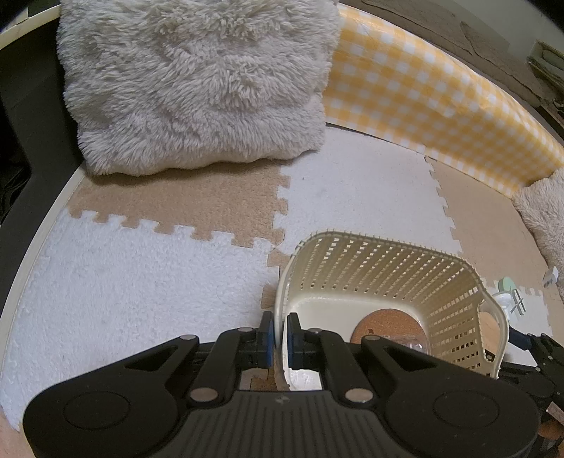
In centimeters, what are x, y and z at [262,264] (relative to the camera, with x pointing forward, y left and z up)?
(28.6, 1.9, -0.9)

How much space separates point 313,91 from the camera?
31.4 cm

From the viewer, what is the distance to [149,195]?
1.011 feet

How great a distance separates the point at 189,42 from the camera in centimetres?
18.9

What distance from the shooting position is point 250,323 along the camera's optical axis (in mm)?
251

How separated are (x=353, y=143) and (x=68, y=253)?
482mm

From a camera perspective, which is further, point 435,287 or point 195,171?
point 195,171

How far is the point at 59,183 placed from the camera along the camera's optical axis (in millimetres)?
275

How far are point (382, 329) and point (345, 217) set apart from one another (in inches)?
6.13

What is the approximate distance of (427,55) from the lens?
283 millimetres

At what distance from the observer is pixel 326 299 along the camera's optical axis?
0.894 ft

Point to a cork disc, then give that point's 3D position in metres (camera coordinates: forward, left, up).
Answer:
[387, 323], at (0.261, -0.115, -0.072)

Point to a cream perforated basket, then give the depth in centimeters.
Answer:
(387, 267), 23.7 centimeters

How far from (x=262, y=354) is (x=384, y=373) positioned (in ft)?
0.169

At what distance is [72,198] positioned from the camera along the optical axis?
283 mm

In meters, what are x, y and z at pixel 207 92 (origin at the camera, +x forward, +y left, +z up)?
(0.238, 0.080, 0.179)

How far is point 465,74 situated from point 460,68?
0.046 feet

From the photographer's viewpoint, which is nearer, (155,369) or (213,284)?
(155,369)

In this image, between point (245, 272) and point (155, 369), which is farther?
point (245, 272)
